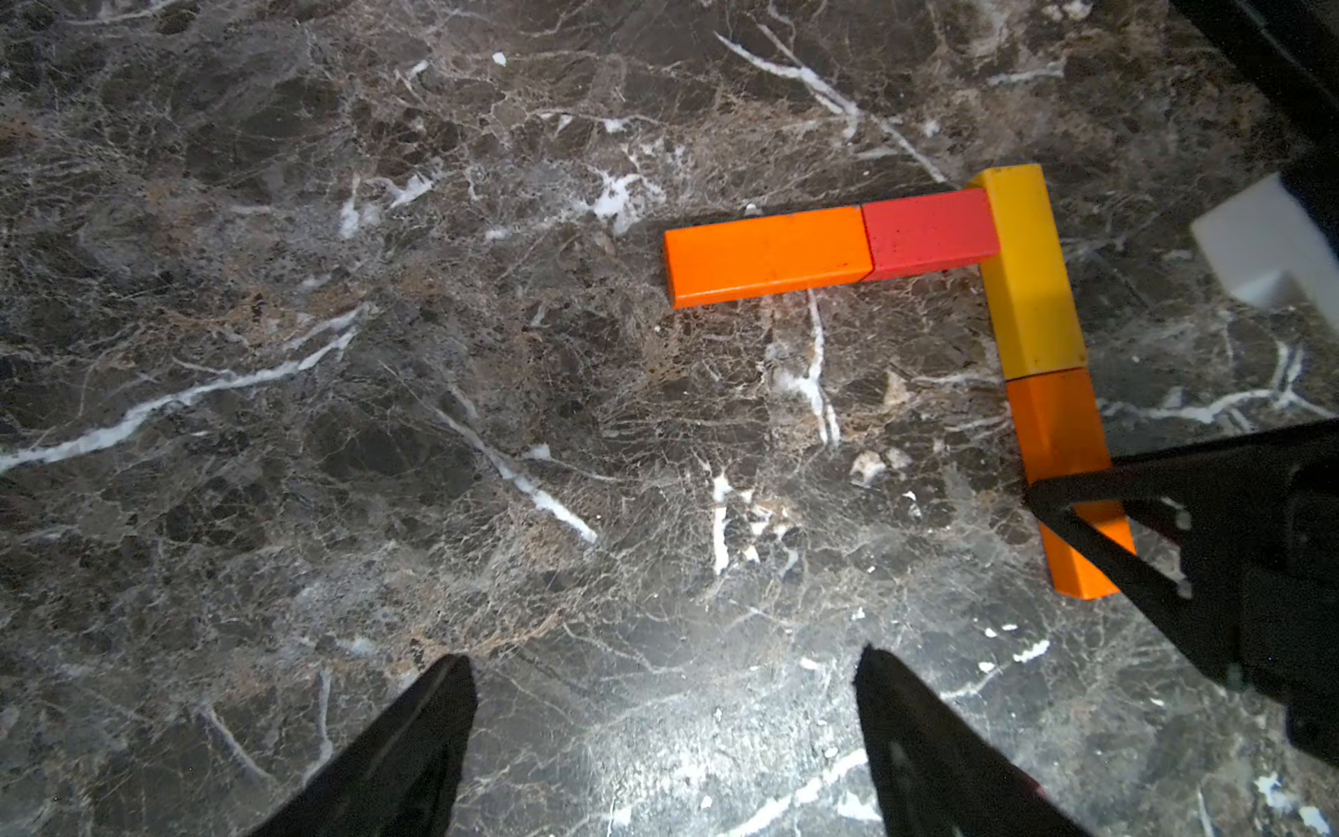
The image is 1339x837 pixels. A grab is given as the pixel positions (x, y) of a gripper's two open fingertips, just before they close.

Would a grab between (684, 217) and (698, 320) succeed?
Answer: No

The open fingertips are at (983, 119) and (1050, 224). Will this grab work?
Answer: No

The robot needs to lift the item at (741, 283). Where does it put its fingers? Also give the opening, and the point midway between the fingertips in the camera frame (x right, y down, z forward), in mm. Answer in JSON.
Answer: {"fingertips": [[845, 195], [867, 307]], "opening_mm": 52, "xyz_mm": [92, -68, 218]}

